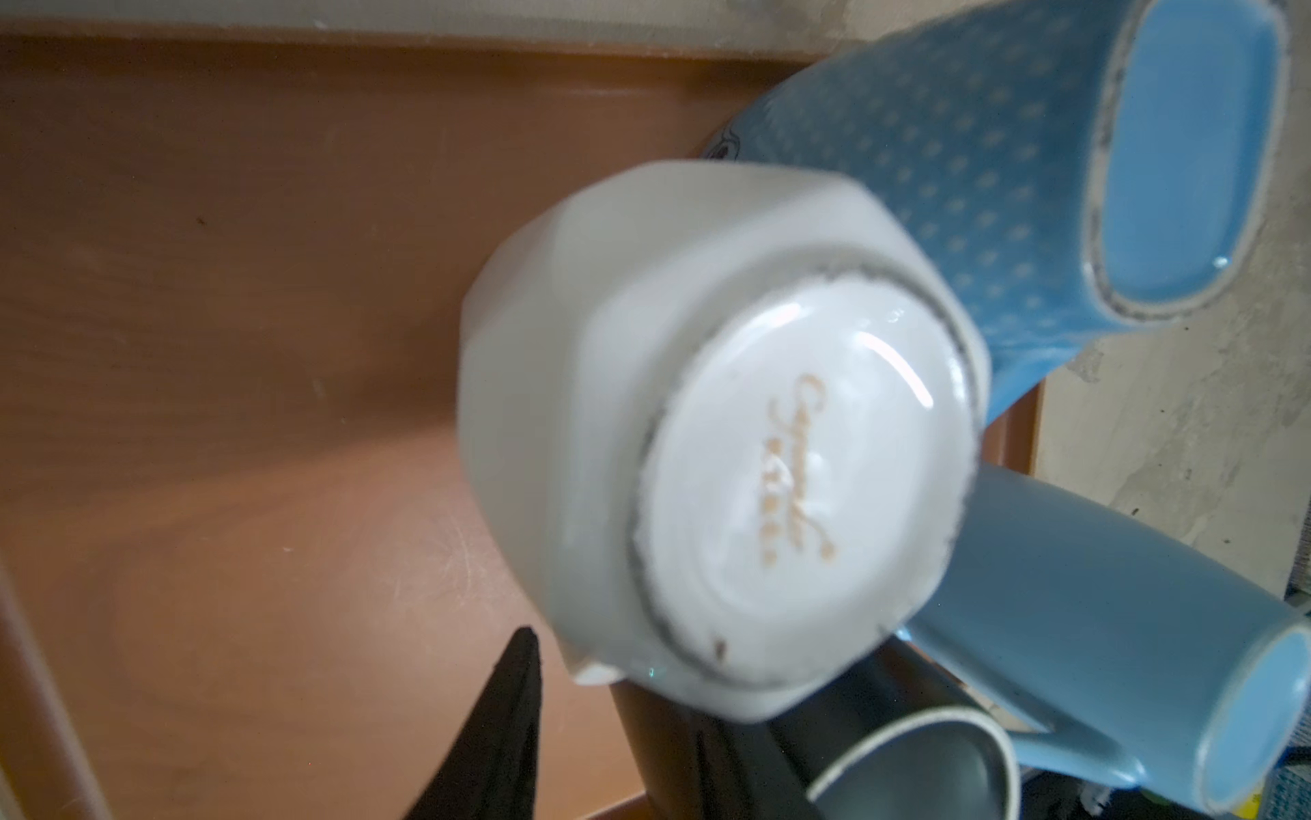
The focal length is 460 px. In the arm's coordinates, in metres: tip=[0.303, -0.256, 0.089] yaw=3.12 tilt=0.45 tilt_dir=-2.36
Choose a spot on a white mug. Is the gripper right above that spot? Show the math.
White mug: pixel (726, 354)
Going straight down, the gripper lands at: (559, 518)
Offset right in the picture ≈ -0.004 m
Offset up in the picture ≈ 0.062 m
Picture right, in the arm's axes = (cos(yaw), sin(yaw)) = (cos(3.12), sin(3.12)) = (-1.000, 0.022)
Picture up, in the arm's axes = (-sin(yaw), cos(yaw)) = (-0.022, -1.000)
Move = offset right * picture right + offset up * picture up = -0.004 * (-1.000, 0.022) + 0.062 * (-0.022, -1.000) = (0.003, -0.062) m
Goal = tip + move = (0.303, -0.256) + (0.003, -0.062) = (0.306, -0.318) m
Length of the move = sqrt(0.003^2 + (-0.062)^2) = 0.062 m
Lined up (within 0.02 m)? 0.062 >= 0.02, so no
